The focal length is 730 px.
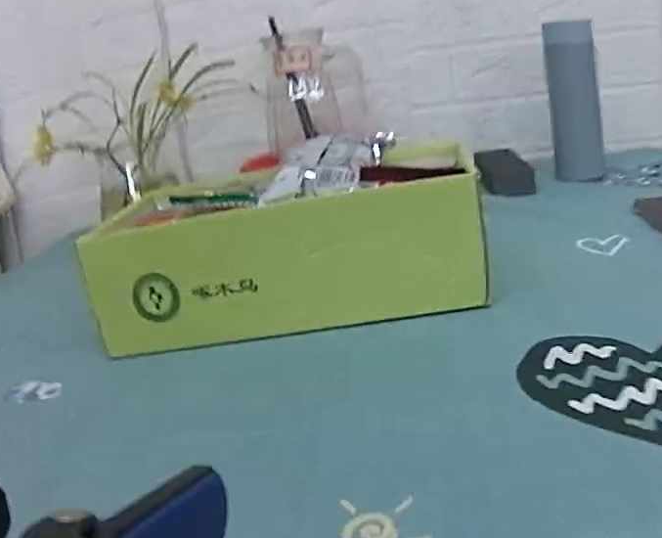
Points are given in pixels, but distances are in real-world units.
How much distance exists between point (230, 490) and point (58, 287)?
0.505 meters

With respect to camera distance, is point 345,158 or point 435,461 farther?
point 345,158

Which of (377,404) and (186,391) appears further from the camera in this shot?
(186,391)

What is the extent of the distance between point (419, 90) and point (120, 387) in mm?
613

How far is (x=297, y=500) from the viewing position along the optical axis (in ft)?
1.031

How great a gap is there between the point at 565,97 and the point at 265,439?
576 mm

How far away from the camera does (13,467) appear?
1.288ft

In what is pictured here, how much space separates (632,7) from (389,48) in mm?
327

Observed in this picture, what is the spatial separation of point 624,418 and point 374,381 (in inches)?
5.79

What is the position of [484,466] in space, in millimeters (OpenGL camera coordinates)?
(67, -88, -311)

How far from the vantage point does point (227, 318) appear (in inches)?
19.73

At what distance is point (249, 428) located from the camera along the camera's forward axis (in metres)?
0.387

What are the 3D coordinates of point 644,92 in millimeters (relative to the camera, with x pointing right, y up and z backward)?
(413, 243, -892)

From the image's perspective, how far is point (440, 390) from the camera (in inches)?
15.20

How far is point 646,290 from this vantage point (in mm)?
455

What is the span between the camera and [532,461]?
305 mm

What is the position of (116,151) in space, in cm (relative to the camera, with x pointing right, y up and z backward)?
(-27.4, 14.8, -88.6)

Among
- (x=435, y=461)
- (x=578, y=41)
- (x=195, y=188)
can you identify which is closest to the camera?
(x=435, y=461)

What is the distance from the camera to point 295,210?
1.546ft

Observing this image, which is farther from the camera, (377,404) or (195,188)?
(195,188)

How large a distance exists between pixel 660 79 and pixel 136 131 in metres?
0.684

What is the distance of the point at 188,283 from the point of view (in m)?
0.496

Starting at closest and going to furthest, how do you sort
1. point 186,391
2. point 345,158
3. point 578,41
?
point 186,391 < point 345,158 < point 578,41
